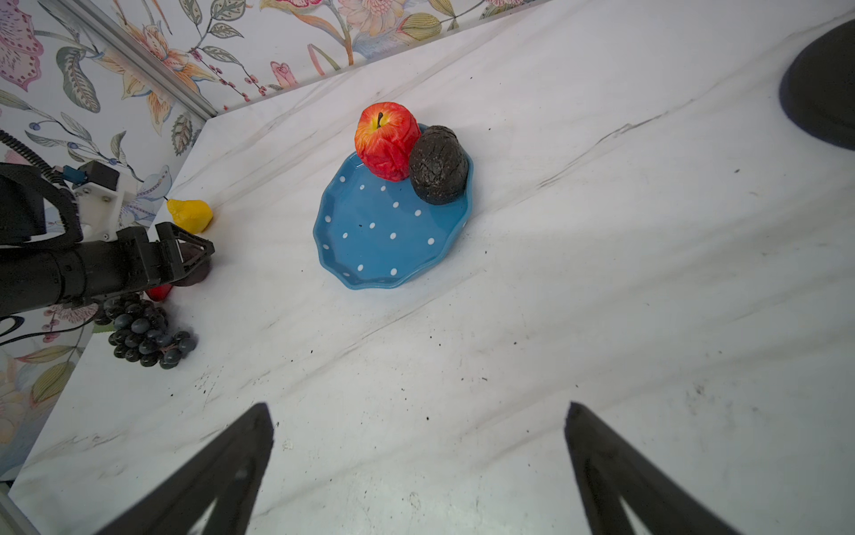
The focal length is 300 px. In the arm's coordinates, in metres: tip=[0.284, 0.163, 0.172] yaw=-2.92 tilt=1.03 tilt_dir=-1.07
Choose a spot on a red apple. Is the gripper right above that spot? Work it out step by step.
Red apple: pixel (387, 129)
Spot straight below the gripper: (506, 431)
Error right in the picture ≈ -0.070 m
Error up in the picture ≈ 0.246 m
Picture right, in the arm's axes = (cos(yaw), sin(yaw)) = (cos(-2.92), sin(-2.92)) = (-0.976, -0.220)
Picture up, in the arm's axes = (-sin(yaw), cos(yaw)) = (0.220, -0.976)
Move = error right × picture right + error up × picture up = -0.070 × (-0.976, -0.220) + 0.246 × (0.220, -0.976) = (0.122, -0.225) m
New position = tip + move = (0.284, 0.163) + (0.122, -0.225) = (0.406, -0.062) m
Length of the move = √(0.122² + (-0.225)²) = 0.256 m
Lined up (within 0.02 m)? 0.256 ≥ 0.02, so no
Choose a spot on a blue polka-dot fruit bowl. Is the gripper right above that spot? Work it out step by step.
Blue polka-dot fruit bowl: pixel (384, 236)
Spot straight below the gripper: (506, 431)
Error right in the picture ≈ -0.105 m
Error up in the picture ≈ 0.175 m
Picture right, in the arm's axes = (cos(yaw), sin(yaw)) = (cos(-2.92), sin(-2.92)) = (-0.976, -0.220)
Picture up, in the arm's axes = (-sin(yaw), cos(yaw)) = (0.220, -0.976)
Move = error right × picture right + error up × picture up = -0.105 × (-0.976, -0.220) + 0.175 × (0.220, -0.976) = (0.141, -0.148) m
New position = tip + move = (0.284, 0.163) + (0.141, -0.148) = (0.425, 0.015) m
Length of the move = √(0.141² + (-0.148)²) = 0.204 m
Lined up (within 0.02 m)? 0.204 ≥ 0.02, so no
